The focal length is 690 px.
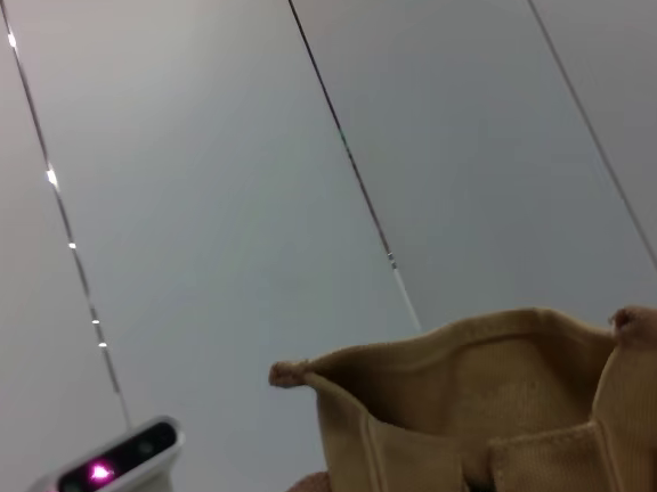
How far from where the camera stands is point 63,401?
0.76m

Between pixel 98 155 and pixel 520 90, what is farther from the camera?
pixel 98 155

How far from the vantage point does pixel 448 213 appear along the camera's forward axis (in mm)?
867

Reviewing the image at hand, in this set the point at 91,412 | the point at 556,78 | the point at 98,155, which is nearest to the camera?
the point at 556,78

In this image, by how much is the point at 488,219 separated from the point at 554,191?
0.363 feet

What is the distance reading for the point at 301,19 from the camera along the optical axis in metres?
1.06

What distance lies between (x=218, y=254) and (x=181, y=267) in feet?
0.17

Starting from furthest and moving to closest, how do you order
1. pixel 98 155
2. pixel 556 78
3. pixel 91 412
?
pixel 98 155, pixel 91 412, pixel 556 78

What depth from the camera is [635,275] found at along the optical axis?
64.3 cm

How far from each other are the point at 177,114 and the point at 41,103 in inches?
6.60

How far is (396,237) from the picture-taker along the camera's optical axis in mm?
980

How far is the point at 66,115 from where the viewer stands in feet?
2.90

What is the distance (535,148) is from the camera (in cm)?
70.9

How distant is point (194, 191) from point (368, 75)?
11.17 inches

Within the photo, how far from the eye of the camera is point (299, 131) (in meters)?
1.02

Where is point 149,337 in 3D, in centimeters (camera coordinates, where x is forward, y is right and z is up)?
(82.3, -21.1, -10.9)

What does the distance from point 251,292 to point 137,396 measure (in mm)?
193

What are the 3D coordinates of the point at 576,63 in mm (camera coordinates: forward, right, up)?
(640, 229, 169)

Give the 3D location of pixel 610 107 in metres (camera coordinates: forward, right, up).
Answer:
(0.620, 0.252, 0.124)

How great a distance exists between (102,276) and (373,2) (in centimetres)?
48.0

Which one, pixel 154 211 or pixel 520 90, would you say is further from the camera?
pixel 154 211

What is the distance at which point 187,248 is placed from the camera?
88.2 cm

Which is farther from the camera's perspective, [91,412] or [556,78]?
[91,412]
